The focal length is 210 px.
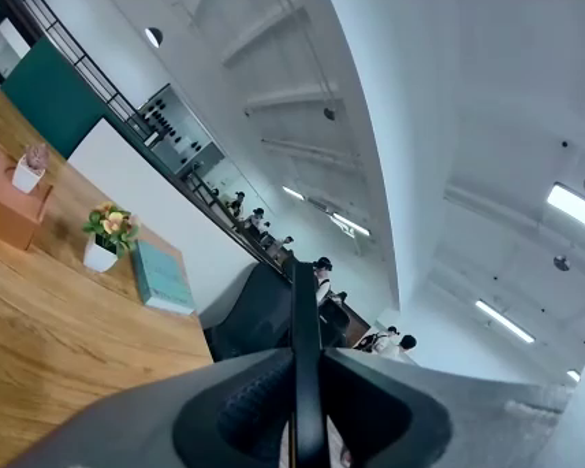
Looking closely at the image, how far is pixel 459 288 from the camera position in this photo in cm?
336.7

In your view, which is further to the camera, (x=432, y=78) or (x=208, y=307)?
(x=432, y=78)

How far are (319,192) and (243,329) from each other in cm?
474.1

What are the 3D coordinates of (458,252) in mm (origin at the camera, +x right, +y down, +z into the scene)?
(2959, 294, 3040)

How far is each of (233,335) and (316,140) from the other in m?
4.02

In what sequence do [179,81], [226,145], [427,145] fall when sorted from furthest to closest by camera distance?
[226,145], [179,81], [427,145]

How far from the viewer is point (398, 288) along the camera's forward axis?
10.233 ft

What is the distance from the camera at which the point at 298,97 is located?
340.7 cm

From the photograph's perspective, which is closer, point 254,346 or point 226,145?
point 254,346

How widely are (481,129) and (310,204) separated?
14.297 feet

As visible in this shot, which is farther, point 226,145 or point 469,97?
point 226,145

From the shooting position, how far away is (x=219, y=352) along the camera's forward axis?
84.7 centimetres

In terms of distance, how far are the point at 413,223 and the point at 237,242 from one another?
2.25 m

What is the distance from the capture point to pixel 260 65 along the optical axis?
346.6 centimetres

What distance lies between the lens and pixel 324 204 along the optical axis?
17.419 feet

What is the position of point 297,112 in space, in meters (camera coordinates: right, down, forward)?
(0.075, -2.449, 3.871)

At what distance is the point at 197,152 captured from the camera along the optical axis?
5792 mm

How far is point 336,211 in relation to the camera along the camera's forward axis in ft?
16.57

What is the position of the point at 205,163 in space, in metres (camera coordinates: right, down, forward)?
(-2.603, -2.125, 5.857)

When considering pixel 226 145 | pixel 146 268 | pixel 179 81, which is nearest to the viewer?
pixel 146 268

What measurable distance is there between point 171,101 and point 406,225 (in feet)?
21.17

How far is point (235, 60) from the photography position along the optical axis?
379.4cm

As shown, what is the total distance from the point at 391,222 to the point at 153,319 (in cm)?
210.9
